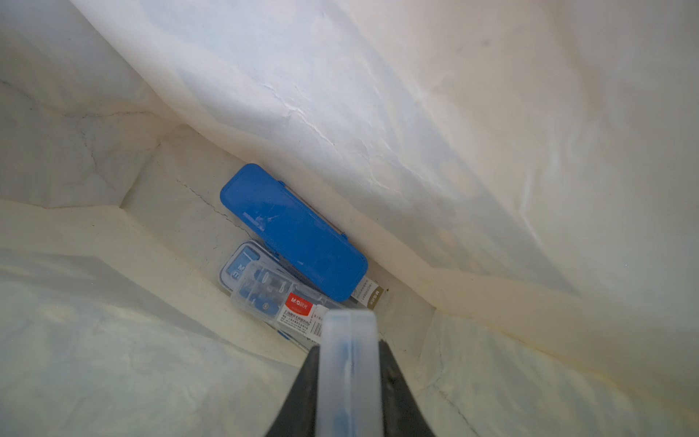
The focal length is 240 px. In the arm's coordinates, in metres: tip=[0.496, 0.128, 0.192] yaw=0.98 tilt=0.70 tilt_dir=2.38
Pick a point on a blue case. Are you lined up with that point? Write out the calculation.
Blue case: at (294, 234)
Spot straight below the gripper: (349, 356)
Error right in the image ~ -0.035 m
Error up in the image ~ 0.065 m
Image right, in the arm's axes = (cos(yaw), sin(yaw)) = (cos(0.98), sin(0.98)) = (0.557, 0.830)
Image up, in the arm's axes = (-sin(yaw), cos(yaw)) = (-0.830, 0.557)
Move = error right * image right + error up * image up = -0.035 * (0.557, 0.830) + 0.065 * (-0.830, 0.557) = (-0.073, 0.007) m
New position = tip + move = (0.496, 0.128) + (-0.073, 0.007) = (0.423, 0.135) m
Distance to move = sqrt((-0.073)**2 + 0.007**2) = 0.073 m
Lined up (within 0.02 m)? 0.073 >= 0.02, so no
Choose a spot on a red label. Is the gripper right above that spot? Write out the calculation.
Red label: at (299, 304)
Spot straight below the gripper: (349, 356)
Error right in the image ~ -0.028 m
Error up in the image ~ 0.005 m
Image right, in the arm's axes = (cos(yaw), sin(yaw)) = (cos(0.98), sin(0.98)) = (0.557, 0.830)
Image up, in the arm's axes = (-sin(yaw), cos(yaw)) = (-0.830, 0.557)
Move = error right * image right + error up * image up = -0.028 * (0.557, 0.830) + 0.005 * (-0.830, 0.557) = (-0.020, -0.020) m
New position = tip + move = (0.496, 0.128) + (-0.020, -0.020) = (0.476, 0.108) m
Distance to move = sqrt((-0.020)**2 + (-0.020)**2) = 0.028 m
Lined up (within 0.02 m)? 0.028 >= 0.02, so no
